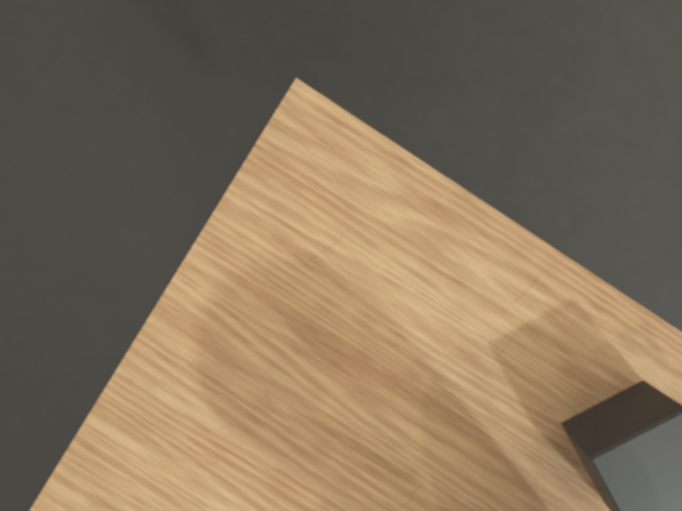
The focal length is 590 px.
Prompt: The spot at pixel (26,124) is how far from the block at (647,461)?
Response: 28.3 centimeters

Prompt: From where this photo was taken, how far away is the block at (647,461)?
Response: 20.5 centimeters

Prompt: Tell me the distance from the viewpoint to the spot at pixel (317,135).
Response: 25.0 centimeters

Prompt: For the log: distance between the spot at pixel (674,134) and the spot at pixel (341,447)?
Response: 19.4 centimeters

